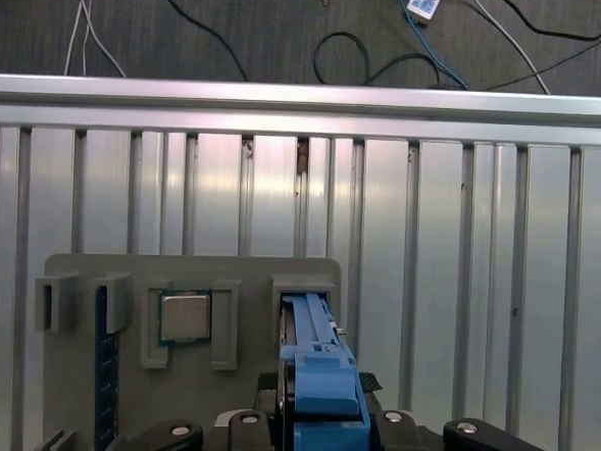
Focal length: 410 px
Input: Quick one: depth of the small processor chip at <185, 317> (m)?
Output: The camera is 0.268 meters from the small processor chip at <185, 317>.
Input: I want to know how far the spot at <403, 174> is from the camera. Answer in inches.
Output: Roughly 11.6 inches.
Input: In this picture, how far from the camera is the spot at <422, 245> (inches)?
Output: Its depth is about 11.6 inches.
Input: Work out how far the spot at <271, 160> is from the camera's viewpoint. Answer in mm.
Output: It's 291 millimeters away.
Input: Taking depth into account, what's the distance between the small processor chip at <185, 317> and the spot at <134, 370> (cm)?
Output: I'd say 5.5 centimeters.
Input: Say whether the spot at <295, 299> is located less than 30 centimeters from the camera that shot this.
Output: Yes
